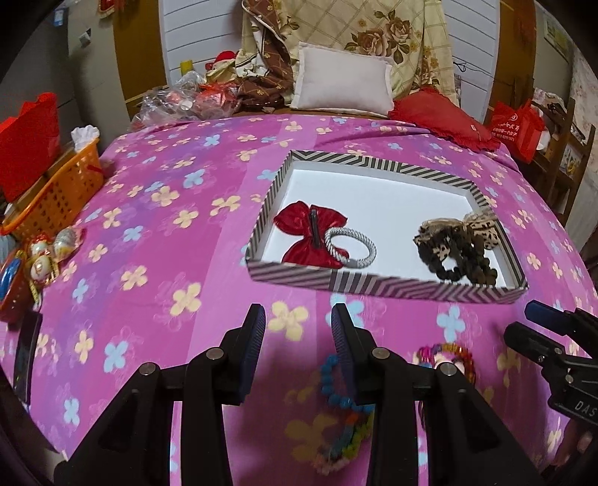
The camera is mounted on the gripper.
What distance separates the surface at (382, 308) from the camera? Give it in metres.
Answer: about 0.20 m
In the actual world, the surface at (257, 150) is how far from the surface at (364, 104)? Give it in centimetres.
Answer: about 58 cm
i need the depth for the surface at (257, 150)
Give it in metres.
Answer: about 0.38 m
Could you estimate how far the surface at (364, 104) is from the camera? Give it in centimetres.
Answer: about 71 cm
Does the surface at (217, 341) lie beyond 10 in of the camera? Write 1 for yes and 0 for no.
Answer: 0
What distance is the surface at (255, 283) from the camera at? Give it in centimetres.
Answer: about 22 cm
